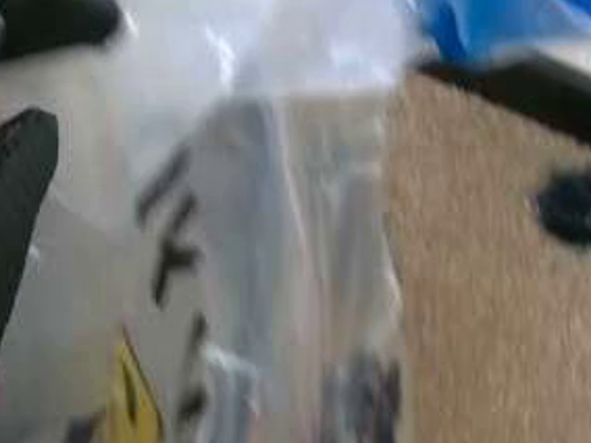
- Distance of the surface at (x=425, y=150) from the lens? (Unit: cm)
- 49.5 cm
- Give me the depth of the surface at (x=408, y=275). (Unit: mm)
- 464 mm
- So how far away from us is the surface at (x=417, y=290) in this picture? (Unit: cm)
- 46.0 cm
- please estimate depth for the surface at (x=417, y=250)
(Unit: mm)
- 470 mm
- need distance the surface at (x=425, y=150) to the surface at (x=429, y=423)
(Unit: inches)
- 5.7 in
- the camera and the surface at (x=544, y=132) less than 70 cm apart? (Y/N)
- Y
